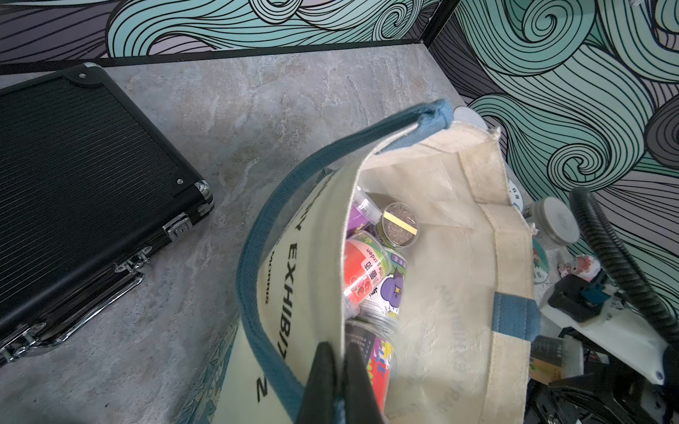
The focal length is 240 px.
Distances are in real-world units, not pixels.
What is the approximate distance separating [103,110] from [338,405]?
1.198 feet

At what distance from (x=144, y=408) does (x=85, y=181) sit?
0.729ft

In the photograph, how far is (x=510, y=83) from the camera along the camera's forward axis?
0.60 m

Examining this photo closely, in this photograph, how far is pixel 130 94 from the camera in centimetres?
34.8

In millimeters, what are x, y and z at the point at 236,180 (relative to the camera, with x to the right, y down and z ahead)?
(-148, -50, 357)

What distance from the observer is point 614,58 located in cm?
45.8

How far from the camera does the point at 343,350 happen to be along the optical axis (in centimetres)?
8.3

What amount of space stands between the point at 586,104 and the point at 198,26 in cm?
78.6

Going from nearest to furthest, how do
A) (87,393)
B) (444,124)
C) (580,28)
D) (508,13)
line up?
(444,124) → (87,393) → (580,28) → (508,13)

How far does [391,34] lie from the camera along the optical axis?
0.64 metres

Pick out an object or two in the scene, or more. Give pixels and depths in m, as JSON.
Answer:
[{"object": "cream canvas bag", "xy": [441, 257], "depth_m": 0.313}]

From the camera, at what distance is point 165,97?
1.200 feet

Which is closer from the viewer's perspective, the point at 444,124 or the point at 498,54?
the point at 444,124

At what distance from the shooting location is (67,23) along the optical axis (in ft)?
1.06

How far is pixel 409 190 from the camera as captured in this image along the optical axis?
29.5 cm

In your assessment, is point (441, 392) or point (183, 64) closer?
point (441, 392)

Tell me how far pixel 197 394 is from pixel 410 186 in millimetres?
318

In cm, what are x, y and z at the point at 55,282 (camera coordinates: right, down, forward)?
(-24.2, 5.4, 20.5)
